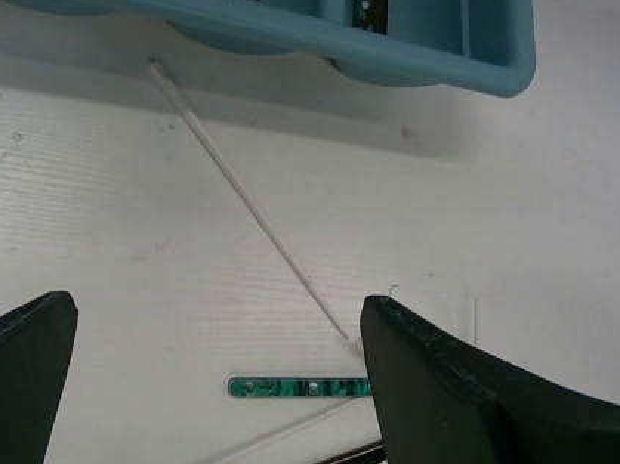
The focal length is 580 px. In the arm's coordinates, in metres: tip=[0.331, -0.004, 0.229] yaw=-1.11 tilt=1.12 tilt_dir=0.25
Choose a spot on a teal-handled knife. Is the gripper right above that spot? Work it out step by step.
Teal-handled knife: pixel (299, 387)
Spot straight below the gripper: (88, 332)
Gap right in the image ≈ 0.138 m
Gap up in the image ≈ -0.034 m
Image right, in the arm's axes = (cos(yaw), sin(yaw)) = (cos(-1.11), sin(-1.11)) = (0.445, -0.896)
Image up, in the arm's axes = (-sin(yaw), cos(yaw)) = (0.896, 0.445)
Move = gap right · image right + gap up · image up = 0.138 · (0.445, -0.896) + (-0.034) · (0.896, 0.445) = (0.031, -0.139) m
Target = tip + move = (0.331, -0.004) + (0.031, -0.139) = (0.362, -0.143) m
Distance to move = √(0.031² + (-0.139)²) = 0.142 m
Lined up (within 0.02 m)? 0.142 ≥ 0.02, so no
